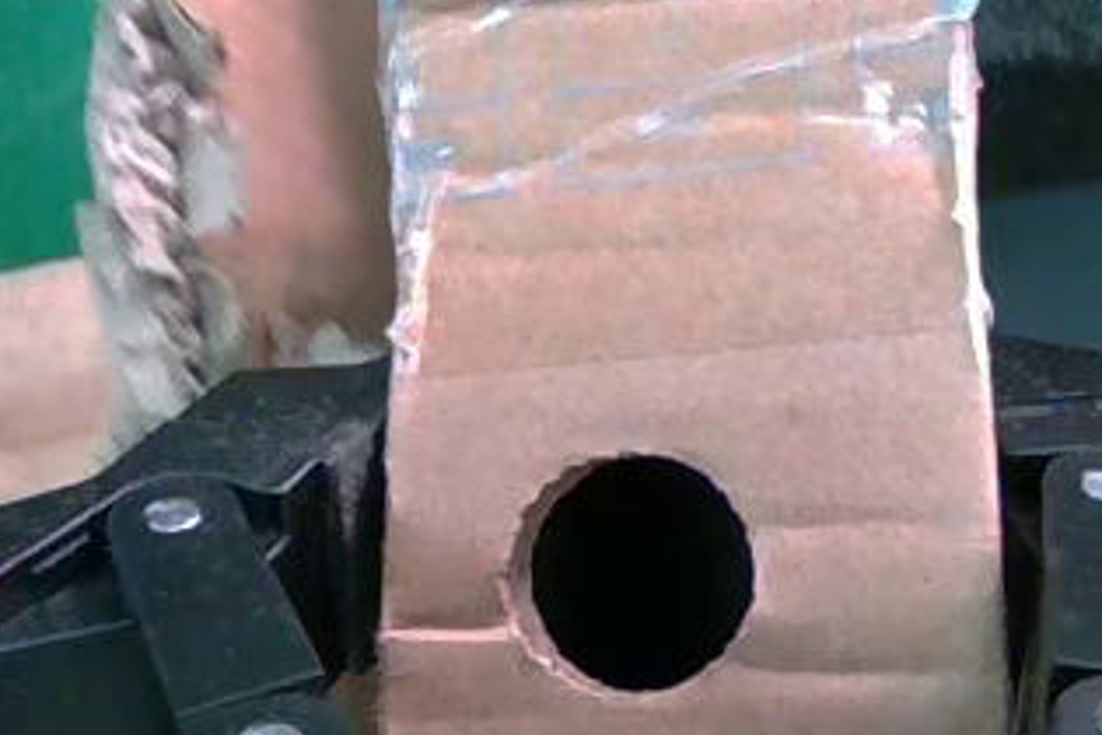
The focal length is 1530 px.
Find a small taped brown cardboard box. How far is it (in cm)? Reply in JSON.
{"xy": [673, 292], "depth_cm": 13.1}
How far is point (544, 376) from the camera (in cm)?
13.2
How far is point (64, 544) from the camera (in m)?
0.118
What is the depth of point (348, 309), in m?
0.227
